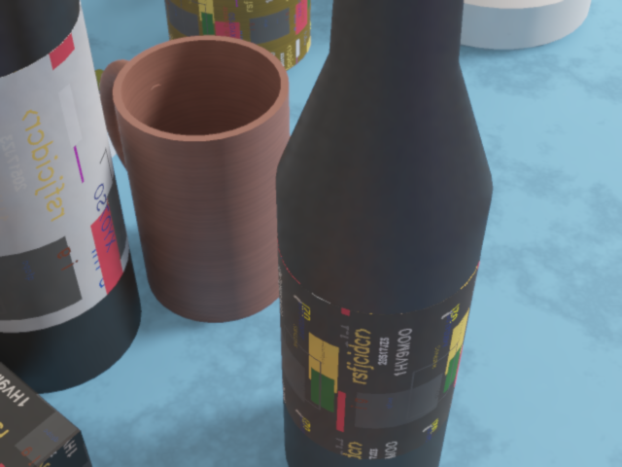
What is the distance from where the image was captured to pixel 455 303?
0.842 ft

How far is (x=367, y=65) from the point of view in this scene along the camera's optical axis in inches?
8.23

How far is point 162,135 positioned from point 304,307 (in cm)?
9.8

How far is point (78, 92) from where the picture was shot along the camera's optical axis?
293 mm

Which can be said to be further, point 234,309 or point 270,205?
point 234,309

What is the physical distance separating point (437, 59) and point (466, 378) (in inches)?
7.64

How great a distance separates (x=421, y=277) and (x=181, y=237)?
5.62 inches

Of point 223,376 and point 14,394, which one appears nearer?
point 14,394

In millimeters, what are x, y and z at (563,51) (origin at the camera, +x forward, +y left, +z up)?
(536, -148, 107)

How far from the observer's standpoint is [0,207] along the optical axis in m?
0.29

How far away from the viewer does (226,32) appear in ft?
1.58

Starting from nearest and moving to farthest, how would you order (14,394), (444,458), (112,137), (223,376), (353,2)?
1. (353,2)
2. (14,394)
3. (444,458)
4. (223,376)
5. (112,137)

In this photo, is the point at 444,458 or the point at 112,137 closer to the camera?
the point at 444,458

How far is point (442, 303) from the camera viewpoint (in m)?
0.25

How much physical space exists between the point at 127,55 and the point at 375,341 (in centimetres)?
33.1

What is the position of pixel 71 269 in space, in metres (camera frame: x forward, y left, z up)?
(0.327, 0.086, -0.013)

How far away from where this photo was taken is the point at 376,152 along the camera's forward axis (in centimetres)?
21.9

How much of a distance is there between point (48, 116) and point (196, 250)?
9.6 centimetres

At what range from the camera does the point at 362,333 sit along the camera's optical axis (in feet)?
0.83

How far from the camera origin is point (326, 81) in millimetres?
223

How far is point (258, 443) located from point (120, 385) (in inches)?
2.48

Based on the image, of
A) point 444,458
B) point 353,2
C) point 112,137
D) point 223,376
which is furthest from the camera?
point 112,137

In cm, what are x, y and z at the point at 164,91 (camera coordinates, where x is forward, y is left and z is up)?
(37.4, 6.0, 5.8)
